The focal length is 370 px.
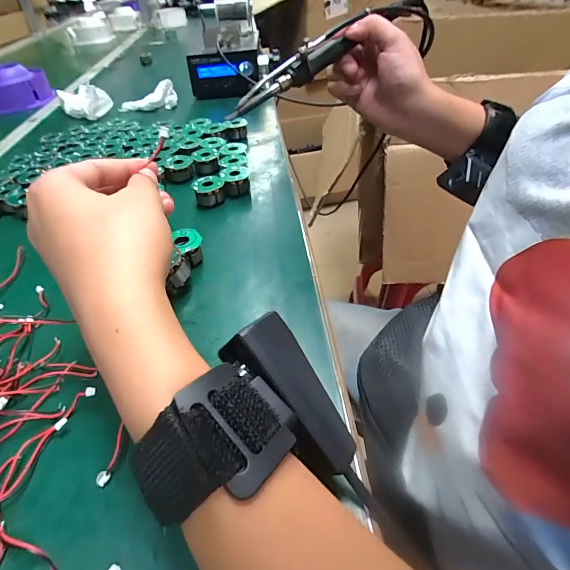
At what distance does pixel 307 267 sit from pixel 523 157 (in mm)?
147

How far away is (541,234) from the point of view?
18.6 centimetres

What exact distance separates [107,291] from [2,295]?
0.734 ft

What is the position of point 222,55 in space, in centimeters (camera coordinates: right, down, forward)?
(-10.6, -38.5, 57.1)

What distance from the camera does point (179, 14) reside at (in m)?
1.374

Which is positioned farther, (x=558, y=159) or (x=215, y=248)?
(x=215, y=248)

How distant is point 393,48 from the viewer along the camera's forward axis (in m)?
0.292

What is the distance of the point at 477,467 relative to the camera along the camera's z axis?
0.195 metres

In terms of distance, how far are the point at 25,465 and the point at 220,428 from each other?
146mm

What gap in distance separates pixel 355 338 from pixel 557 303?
308mm

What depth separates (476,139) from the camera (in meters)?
0.327

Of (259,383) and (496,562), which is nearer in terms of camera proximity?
(259,383)

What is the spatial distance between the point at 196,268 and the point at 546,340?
0.738 feet

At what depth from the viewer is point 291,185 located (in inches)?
15.02

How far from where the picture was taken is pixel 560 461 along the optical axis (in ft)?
0.529

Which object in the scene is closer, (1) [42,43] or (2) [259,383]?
(2) [259,383]

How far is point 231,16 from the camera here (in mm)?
664

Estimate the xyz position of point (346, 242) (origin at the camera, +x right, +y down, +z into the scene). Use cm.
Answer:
(23.7, -18.1, 149.6)

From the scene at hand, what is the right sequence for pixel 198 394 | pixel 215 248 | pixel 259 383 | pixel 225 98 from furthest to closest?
1. pixel 225 98
2. pixel 215 248
3. pixel 259 383
4. pixel 198 394

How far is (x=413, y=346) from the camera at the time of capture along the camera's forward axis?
1.149 feet

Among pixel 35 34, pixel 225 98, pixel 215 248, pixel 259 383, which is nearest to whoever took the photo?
pixel 259 383

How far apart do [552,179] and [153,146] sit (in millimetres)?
400

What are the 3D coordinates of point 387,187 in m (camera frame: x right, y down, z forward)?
(0.144, -0.143, 0.531)
